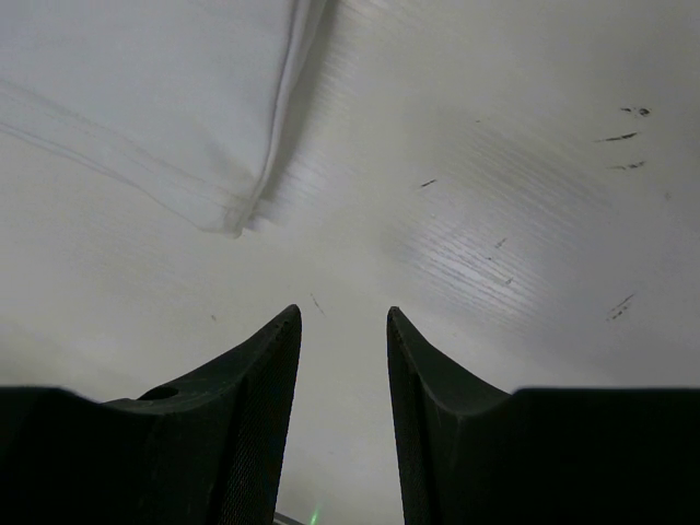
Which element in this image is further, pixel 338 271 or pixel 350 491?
pixel 350 491

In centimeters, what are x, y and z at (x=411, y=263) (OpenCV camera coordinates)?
(2.7, 0.2, 22.3)

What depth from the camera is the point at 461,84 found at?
174mm

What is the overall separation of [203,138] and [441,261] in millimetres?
132

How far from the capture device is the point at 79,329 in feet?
0.997

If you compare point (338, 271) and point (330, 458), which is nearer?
point (338, 271)

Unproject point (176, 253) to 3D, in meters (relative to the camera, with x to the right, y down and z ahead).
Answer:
(-0.107, -0.004, 0.249)

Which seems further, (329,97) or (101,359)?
(101,359)

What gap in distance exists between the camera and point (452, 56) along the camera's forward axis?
16.9 cm

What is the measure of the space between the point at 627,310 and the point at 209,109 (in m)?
0.226

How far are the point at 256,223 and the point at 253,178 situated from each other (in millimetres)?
26

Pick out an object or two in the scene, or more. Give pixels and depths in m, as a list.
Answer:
- clothing (142, 98): 0.201 m

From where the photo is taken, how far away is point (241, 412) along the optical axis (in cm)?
7.8

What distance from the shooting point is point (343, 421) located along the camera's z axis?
30.3cm

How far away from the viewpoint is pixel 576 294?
8.46 inches

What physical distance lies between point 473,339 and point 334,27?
0.564 ft

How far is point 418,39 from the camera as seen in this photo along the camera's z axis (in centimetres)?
16.8

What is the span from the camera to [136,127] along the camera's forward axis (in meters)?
0.210
